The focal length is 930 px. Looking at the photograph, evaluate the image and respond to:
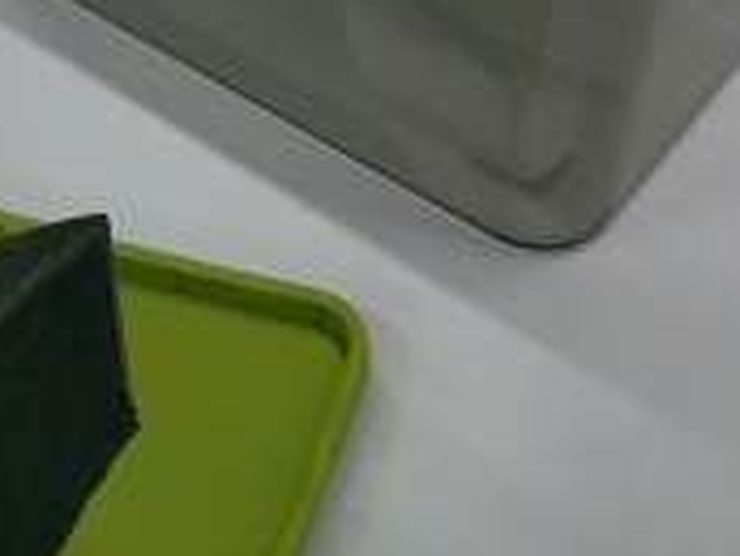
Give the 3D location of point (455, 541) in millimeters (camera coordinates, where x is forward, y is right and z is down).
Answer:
(181, 17, 50)

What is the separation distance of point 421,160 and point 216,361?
0.068m

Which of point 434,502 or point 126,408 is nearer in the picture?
point 126,408

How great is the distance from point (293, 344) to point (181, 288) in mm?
30

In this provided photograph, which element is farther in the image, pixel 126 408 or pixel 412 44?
pixel 412 44

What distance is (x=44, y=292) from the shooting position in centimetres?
8.1

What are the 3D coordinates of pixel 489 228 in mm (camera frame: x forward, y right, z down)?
(226, 30, -12)

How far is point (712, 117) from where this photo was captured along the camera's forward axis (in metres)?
0.255

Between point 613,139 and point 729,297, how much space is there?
0.050 meters

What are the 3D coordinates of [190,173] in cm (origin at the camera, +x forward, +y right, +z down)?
(24.4, -4.6, -2.8)

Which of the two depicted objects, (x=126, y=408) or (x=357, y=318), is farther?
(x=357, y=318)

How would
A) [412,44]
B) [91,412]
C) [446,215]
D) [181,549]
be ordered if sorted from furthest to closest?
[446,215] > [412,44] > [181,549] > [91,412]

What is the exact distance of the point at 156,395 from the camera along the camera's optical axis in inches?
7.97

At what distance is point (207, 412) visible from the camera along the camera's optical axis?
0.199 metres

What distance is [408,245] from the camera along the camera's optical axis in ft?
0.747

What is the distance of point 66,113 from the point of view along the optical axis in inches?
10.25

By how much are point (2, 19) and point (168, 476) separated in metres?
0.169

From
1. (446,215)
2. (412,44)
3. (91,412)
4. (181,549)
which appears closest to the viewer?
(91,412)

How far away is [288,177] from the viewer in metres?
0.243

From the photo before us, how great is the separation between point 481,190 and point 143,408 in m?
0.089

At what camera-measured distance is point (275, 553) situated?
0.172 meters

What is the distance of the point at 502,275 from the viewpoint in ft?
0.726

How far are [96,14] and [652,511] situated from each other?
0.704 ft
